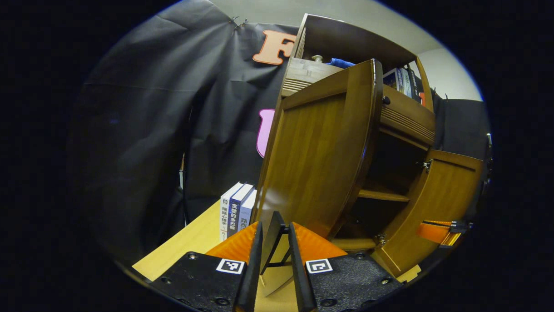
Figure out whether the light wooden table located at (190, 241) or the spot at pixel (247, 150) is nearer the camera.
the light wooden table located at (190, 241)
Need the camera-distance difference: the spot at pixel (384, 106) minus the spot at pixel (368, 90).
20.1 centimeters
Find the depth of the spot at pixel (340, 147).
12.8 centimeters
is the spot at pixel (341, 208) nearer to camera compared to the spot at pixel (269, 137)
yes
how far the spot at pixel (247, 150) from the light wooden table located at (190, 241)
55.6 centimeters
